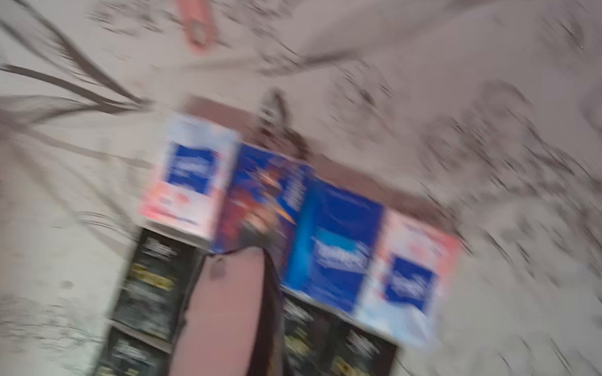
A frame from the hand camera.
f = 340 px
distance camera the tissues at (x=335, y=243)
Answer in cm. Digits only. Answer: 23.9
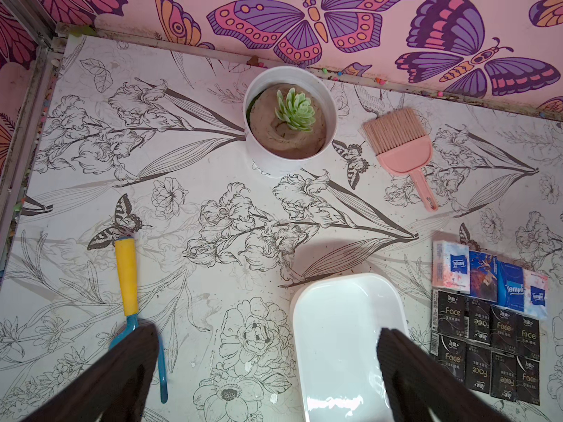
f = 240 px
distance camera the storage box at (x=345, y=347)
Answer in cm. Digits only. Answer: 38.5
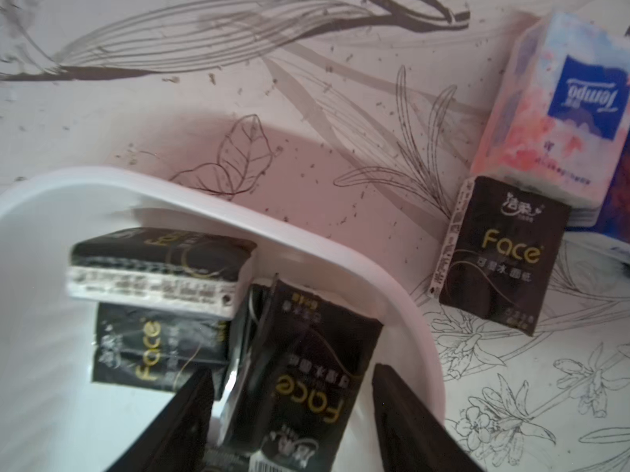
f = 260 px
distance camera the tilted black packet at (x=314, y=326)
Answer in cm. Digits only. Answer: 10.1
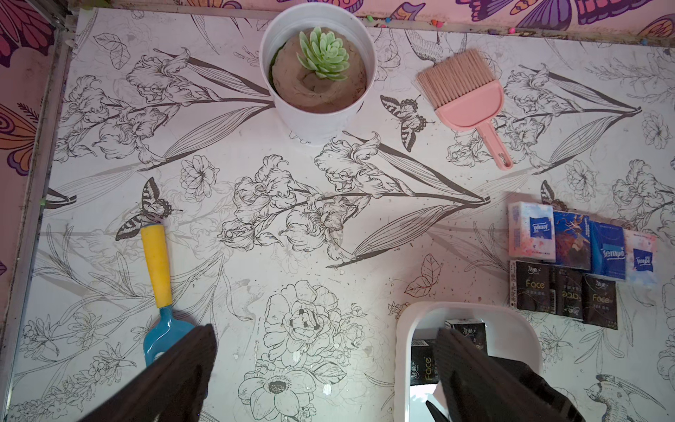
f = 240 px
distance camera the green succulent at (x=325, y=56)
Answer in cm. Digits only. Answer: 25.2
